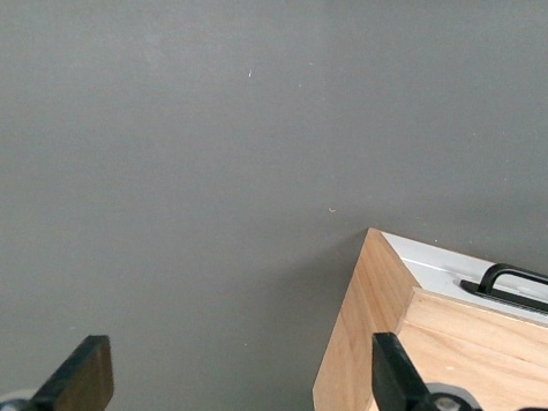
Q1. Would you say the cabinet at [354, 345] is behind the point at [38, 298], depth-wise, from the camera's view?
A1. no

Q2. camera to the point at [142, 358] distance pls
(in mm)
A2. around 652 millimetres

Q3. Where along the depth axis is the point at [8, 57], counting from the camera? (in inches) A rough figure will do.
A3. around 22 inches

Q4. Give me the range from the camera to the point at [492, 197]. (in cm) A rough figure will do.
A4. around 59 centimetres

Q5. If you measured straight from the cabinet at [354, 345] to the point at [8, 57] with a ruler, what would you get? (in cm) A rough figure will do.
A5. around 56 centimetres

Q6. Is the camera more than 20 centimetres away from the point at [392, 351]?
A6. no

